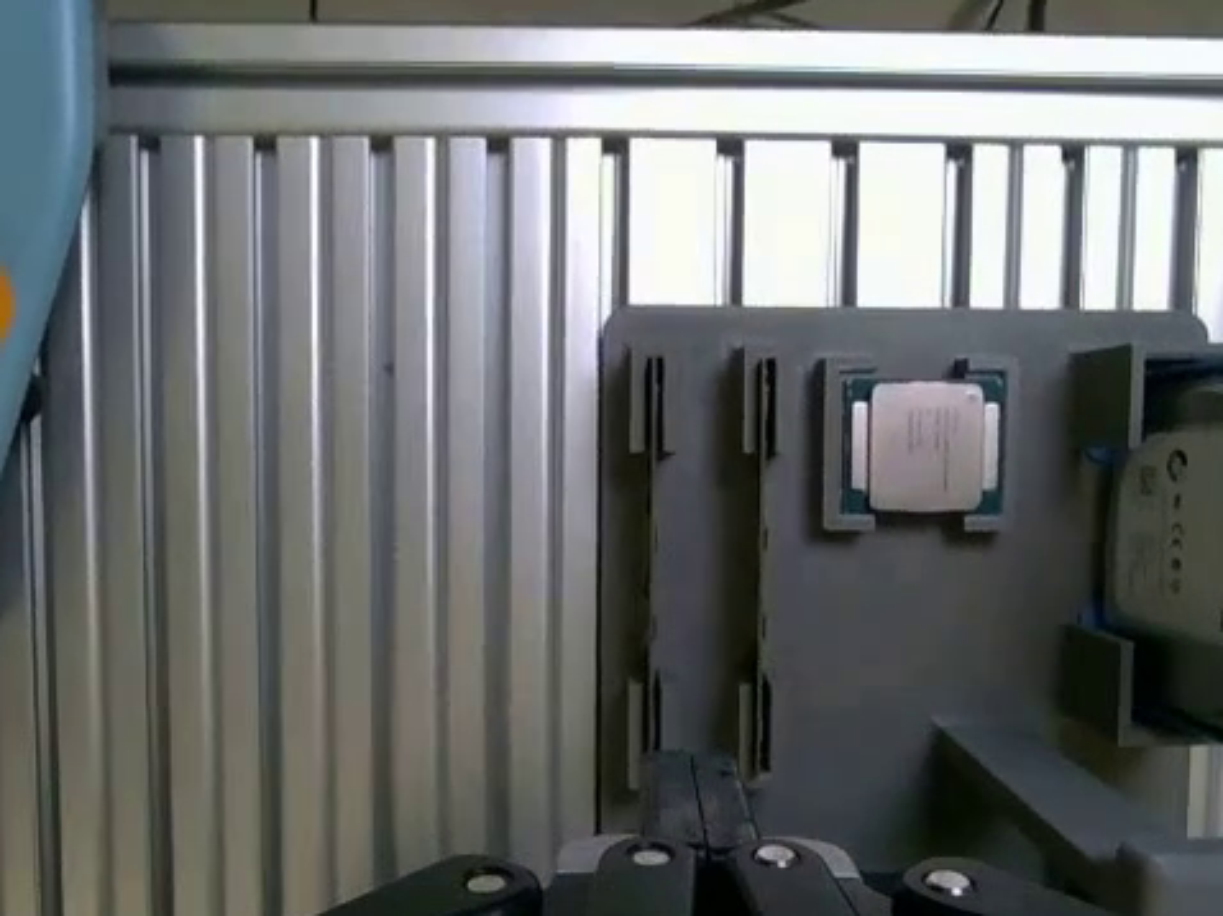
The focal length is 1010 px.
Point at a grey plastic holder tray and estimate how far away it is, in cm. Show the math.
Position in the image: (781, 640)
Opposite edges: (601, 584), (1090, 590)
Apparent size = sqrt((1090 - 601)^2 + (590 - 584)^2) = 489 px
Real size: about 17.1 cm
Depth = focal length * real size / apparent size = 1010 * 17.1 / 489 = 35.3 cm
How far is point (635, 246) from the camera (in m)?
0.353
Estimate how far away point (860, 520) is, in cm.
33.7
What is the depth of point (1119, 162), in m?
0.353
